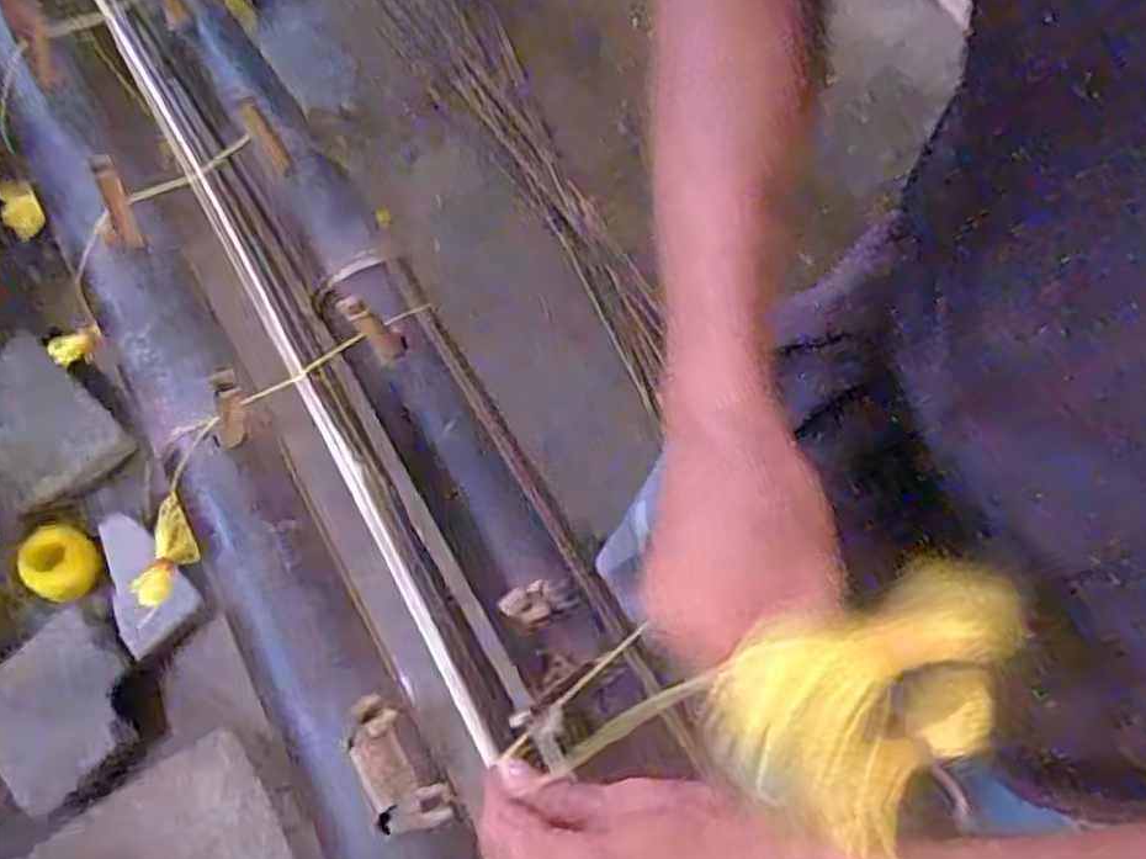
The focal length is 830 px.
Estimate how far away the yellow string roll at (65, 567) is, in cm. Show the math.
Edges: (15, 563), (104, 564)
Physical size ~ 13.4 cm
Size in the image = sqrt((104 - 15)**2 + (564 - 563)**2) = 89 px
Distance = focal length * physical size / size in the image = 830 * 13.4 / 89 = 125.0 cm
